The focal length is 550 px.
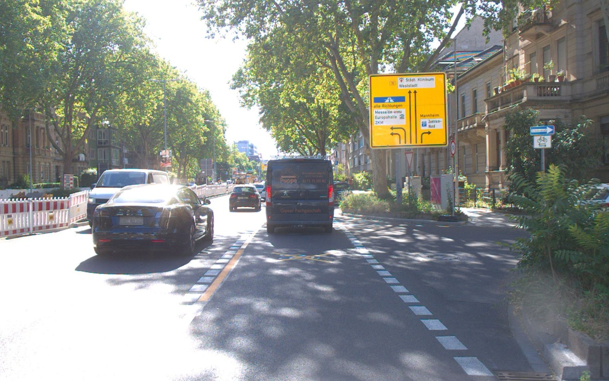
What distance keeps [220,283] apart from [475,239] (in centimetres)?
852

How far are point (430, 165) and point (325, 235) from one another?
124 ft

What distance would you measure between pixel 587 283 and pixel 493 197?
20593mm

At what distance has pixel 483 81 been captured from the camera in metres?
38.5

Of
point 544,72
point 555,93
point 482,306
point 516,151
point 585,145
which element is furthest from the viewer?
point 544,72

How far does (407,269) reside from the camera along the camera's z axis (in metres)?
10.2

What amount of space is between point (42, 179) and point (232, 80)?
26156 millimetres

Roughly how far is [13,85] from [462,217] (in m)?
35.7

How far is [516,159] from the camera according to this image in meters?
23.4

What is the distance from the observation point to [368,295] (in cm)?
789

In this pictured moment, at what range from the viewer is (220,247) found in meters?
13.0

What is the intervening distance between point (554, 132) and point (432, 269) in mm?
15301

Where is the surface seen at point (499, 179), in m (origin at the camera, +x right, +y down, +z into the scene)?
(10.17, -0.55, 28.97)

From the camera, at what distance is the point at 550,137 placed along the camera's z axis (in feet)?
65.1

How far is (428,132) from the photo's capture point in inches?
950

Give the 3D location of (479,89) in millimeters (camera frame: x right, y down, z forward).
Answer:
(12432, -6857, 39410)

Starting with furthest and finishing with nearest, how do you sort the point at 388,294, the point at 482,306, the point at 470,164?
the point at 470,164 > the point at 388,294 > the point at 482,306

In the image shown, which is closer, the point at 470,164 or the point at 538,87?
the point at 538,87

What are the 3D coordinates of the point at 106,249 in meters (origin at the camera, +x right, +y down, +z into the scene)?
(-3.64, 1.04, 10.20)

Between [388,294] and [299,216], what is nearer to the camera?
[388,294]

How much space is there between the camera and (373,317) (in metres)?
6.63

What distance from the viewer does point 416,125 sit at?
24.2 meters

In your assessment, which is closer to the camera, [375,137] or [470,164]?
[375,137]
